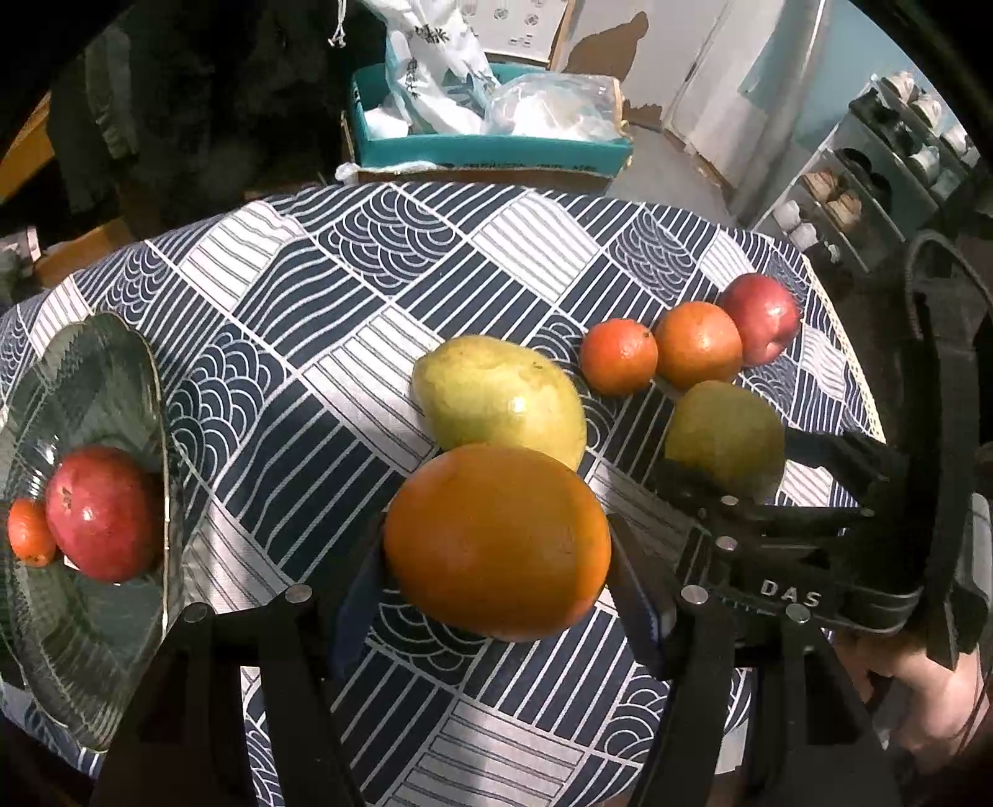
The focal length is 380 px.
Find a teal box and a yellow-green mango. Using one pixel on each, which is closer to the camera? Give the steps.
Teal box: at (491, 149), depth ≈ 34.1 cm
Yellow-green mango: at (497, 398), depth ≈ 13.8 cm
Compare the depths: 13.8 < 34.1
Answer: yellow-green mango
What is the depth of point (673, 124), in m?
1.220
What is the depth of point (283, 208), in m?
0.197
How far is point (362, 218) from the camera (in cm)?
21.2
